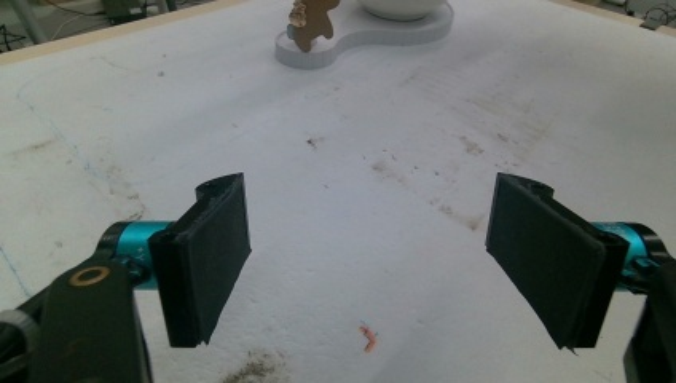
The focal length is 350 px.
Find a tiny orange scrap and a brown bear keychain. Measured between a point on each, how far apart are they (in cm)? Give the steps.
Tiny orange scrap: pixel (369, 334), depth ≈ 15.3 cm
Brown bear keychain: pixel (311, 26), depth ≈ 28.9 cm
Gap in the image plane ≈ 20.5 cm
Depth gap = 28.9 - 15.3 = 13.6 cm
Distance = sqrt(gap in the image plane^2 + depth gap^2) = sqrt(20.5^2 + 13.6^2) = 24.6 cm
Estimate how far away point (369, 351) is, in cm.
14.8
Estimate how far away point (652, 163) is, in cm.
25.6
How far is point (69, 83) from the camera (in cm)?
27.4
